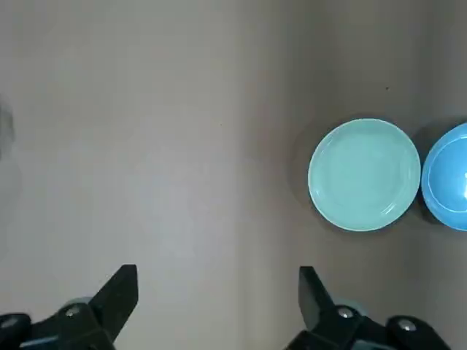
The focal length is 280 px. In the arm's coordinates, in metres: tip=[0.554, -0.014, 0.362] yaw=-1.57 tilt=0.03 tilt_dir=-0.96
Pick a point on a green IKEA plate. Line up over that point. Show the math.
Green IKEA plate: pixel (365, 173)
Where the gripper would land: (228, 185)
Gap right in the image: about 0.248 m
Gap up in the image: about 0.021 m
Image right, in the arm's axes = (cos(yaw), sin(yaw)) = (cos(-1.57), sin(-1.57)) = (0.001, -1.000)
Image up, in the arm's axes = (-sin(yaw), cos(yaw)) = (1.000, 0.001)
Move = gap right * image right + gap up * image up = 0.248 * (0.001, -1.000) + 0.021 * (1.000, 0.001) = (0.021, -0.248) m
Target = tip + move = (0.554, -0.014) + (0.021, -0.248) = (0.575, -0.262) m
Length of the move = sqrt(0.021^2 + (-0.248)^2) = 0.249 m
Already lined up (within 0.02 m)? 0.249 >= 0.02, so no
